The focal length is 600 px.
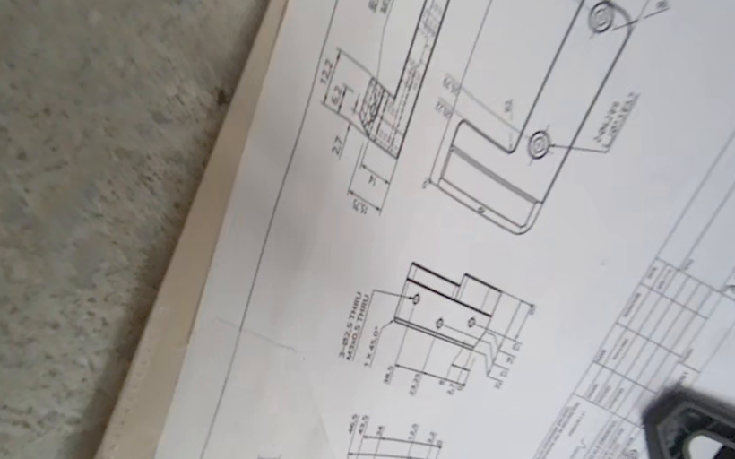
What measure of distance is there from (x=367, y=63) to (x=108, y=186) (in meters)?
0.062

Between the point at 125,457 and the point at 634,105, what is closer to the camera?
the point at 125,457

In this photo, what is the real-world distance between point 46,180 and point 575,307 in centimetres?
15.9

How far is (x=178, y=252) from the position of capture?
0.103 m

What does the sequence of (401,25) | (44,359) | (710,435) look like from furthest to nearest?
(710,435) > (401,25) > (44,359)

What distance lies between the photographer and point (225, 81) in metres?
0.106

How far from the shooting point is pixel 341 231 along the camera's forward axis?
0.133 metres

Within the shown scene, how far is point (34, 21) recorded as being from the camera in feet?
0.261

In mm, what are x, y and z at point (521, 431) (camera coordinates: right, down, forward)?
(49, 62, 199)

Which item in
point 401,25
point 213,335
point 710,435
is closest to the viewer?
point 213,335

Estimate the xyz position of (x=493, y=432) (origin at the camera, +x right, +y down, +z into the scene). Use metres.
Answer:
(0.038, 0.061, 0.192)

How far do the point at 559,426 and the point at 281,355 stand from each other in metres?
0.122

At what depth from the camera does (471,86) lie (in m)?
0.150

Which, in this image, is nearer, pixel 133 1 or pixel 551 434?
pixel 133 1

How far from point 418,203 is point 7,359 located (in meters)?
0.097

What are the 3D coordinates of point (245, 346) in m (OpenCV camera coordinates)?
(-0.025, 0.022, 0.118)

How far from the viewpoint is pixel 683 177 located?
190mm

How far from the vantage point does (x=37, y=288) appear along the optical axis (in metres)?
0.084

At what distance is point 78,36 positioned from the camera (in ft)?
0.279

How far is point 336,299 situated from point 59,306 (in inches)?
2.51

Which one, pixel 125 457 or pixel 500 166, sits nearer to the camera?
pixel 125 457

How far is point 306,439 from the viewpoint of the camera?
0.447ft

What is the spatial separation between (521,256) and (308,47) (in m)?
0.088
